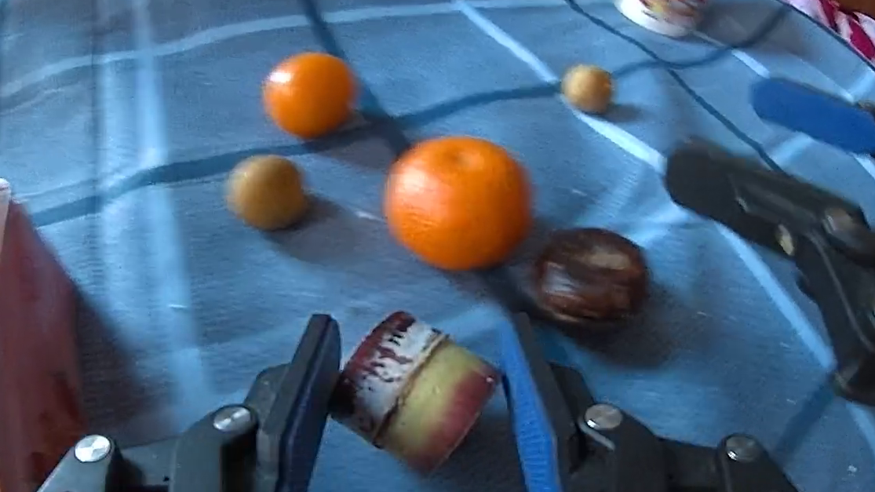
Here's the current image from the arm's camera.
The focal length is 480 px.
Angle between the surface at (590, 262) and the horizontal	13°
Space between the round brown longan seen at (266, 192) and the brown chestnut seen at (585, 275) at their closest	3.2 in
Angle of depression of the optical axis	51°
